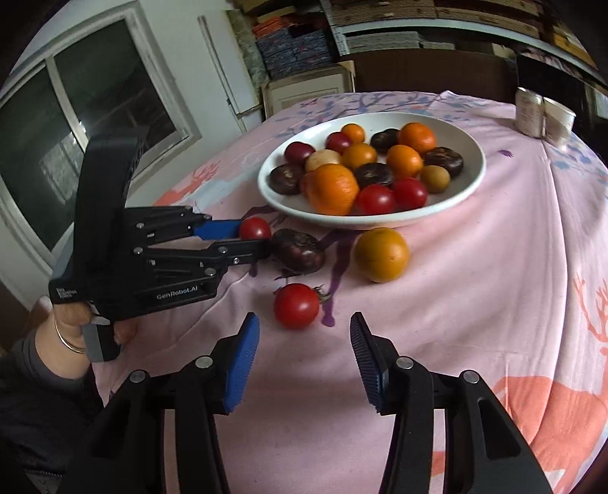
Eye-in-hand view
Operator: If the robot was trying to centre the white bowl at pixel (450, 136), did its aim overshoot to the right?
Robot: No
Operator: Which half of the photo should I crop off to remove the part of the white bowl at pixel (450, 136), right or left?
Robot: Right
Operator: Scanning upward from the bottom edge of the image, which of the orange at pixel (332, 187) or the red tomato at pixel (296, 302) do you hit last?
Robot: The orange
